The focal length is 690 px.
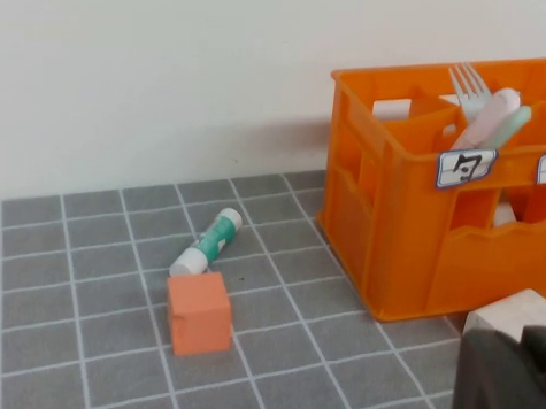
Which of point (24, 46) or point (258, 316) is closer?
point (258, 316)

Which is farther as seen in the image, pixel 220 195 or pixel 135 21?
pixel 220 195

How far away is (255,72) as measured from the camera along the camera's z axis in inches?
23.08

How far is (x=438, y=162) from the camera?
416mm

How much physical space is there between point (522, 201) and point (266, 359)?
21.9 centimetres

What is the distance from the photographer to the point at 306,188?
635mm

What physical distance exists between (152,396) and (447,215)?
21.4cm

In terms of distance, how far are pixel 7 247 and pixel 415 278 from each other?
1.006 feet

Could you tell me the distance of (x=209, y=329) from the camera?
0.439 meters

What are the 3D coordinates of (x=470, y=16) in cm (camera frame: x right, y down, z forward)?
(17.1, -16.3, 61.5)

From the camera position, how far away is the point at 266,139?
0.626m

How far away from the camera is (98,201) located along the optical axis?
0.594 m

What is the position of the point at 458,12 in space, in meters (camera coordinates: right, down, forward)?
(0.158, -0.165, 0.608)

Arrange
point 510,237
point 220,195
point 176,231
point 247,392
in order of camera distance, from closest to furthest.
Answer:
point 247,392 → point 510,237 → point 176,231 → point 220,195

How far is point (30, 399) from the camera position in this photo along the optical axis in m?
0.407

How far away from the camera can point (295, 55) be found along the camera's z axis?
588 mm

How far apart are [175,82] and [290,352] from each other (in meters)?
0.246

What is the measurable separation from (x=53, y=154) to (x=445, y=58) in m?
0.353

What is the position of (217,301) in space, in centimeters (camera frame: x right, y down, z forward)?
(-3.5, 6.2, 43.7)

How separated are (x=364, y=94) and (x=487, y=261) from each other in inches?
5.77

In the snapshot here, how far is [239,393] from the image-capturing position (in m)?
0.422

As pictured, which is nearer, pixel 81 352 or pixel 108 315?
pixel 81 352

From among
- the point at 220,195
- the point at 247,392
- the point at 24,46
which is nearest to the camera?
the point at 247,392
